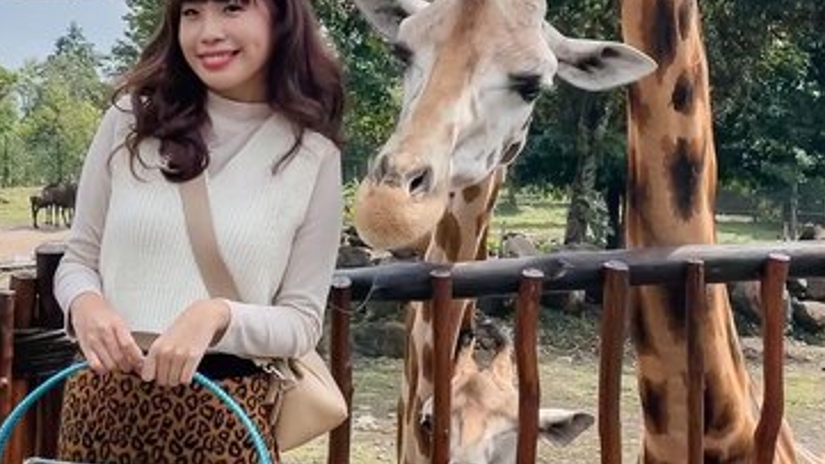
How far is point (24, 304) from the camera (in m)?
2.525
